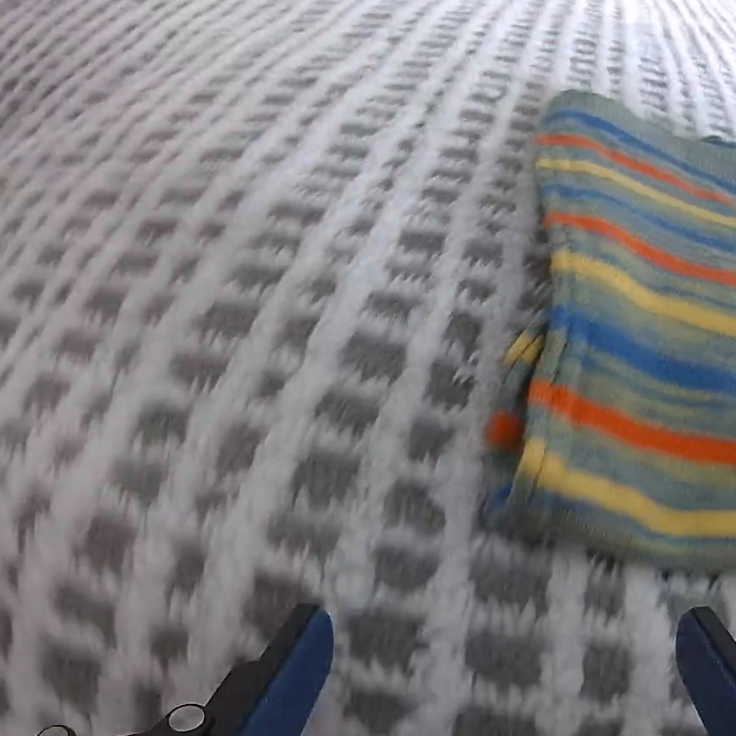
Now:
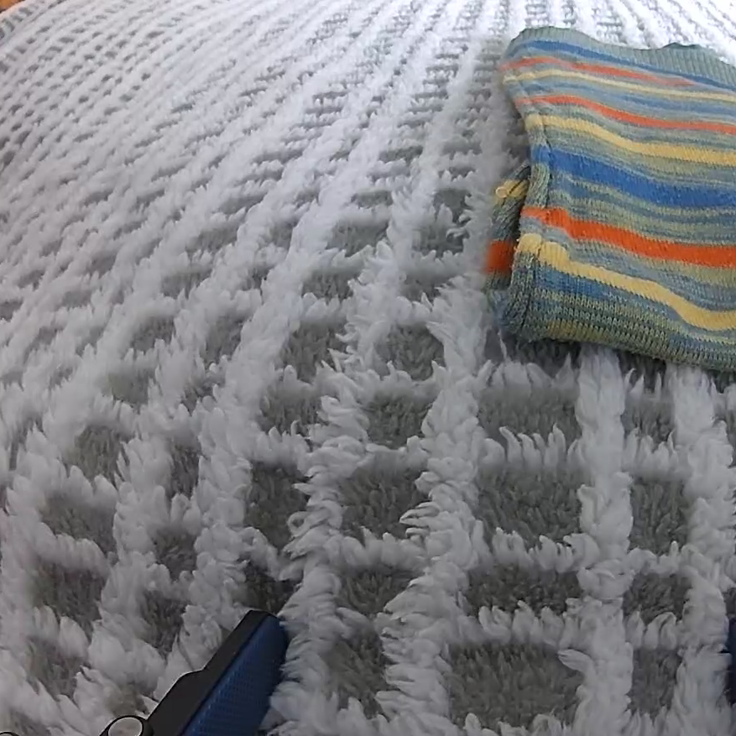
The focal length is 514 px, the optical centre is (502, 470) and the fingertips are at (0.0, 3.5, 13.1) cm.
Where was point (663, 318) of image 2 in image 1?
[630, 532]
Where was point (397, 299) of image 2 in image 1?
[406, 455]
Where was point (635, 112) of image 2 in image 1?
[659, 247]
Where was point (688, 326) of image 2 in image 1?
[650, 536]
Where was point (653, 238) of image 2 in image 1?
[643, 423]
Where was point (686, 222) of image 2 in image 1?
[678, 405]
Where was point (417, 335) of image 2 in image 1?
[422, 495]
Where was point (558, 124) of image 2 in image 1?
[583, 270]
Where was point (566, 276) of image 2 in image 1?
[558, 496]
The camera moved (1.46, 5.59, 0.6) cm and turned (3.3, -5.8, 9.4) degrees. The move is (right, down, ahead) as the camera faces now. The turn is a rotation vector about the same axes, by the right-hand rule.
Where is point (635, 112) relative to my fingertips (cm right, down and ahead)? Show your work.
Match in image 1: (659, 247)
Lens distortion: too large to triangulate
Estimated depth ≈ 18.3 cm
Right of the camera ≈ 5.9 cm
Down from the camera ≈ -16.0 cm
Offset = (right, down, depth) - fingertips = (5.9, -16.0, 18.3) - (0.0, 3.5, 13.1) = (5.9, -19.5, 5.2) cm
Between the fingers? no
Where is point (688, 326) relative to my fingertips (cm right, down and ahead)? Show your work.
Match in image 1: (650, 536)
Lens distortion: large, but it has little effect on this depth
Corrected for the turn = (650, 536) rotated by (-3.3, 5.8, -9.4) degrees = (721, 539)
Parallax in y = 539 - 326 = 213 px
Pixels from centre = 539 - 470 = 69 px
Depth = (focal length · move down - pixels from centre · move ahead) / parallax = (514 · 5.59 - 69 · 0.6) / 213 = (2873.26 - 41.4) / 213 = 2831.86 / 213 = 13.3 cm
Right of the camera ≈ 5.2 cm
Down from the camera ≈ -4.0 cm
Offset = (right, down, depth) - fingertips = (5.2, -4.0, 13.3) - (0.0, 3.5, 13.1) = (5.2, -7.5, 0.2) cm
Between the fingers? no
